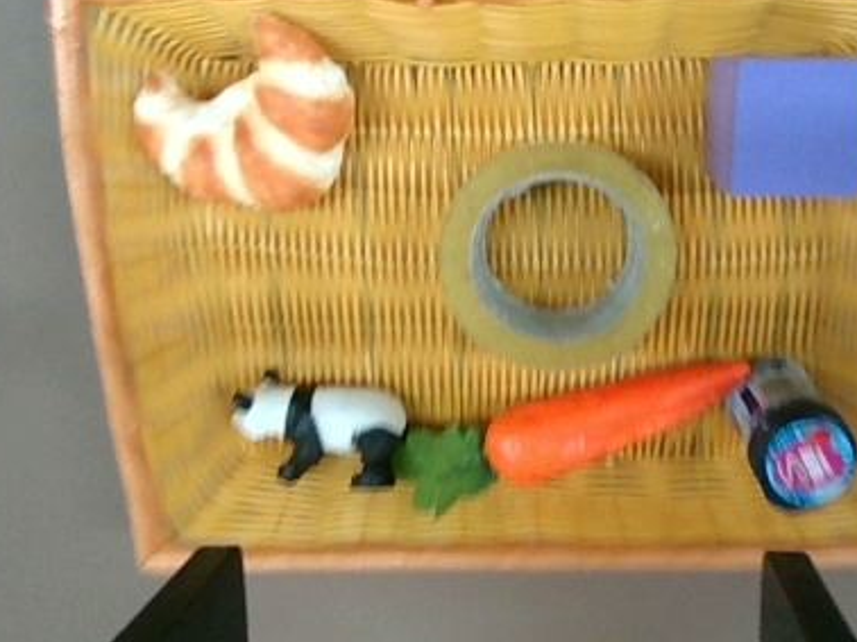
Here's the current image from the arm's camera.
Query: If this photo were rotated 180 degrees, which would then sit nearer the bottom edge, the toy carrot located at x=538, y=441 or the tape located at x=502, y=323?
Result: the tape
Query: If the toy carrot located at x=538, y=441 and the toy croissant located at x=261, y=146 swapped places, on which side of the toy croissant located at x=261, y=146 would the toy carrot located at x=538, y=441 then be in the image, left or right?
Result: left
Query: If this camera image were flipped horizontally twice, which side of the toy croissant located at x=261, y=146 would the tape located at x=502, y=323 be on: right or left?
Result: right
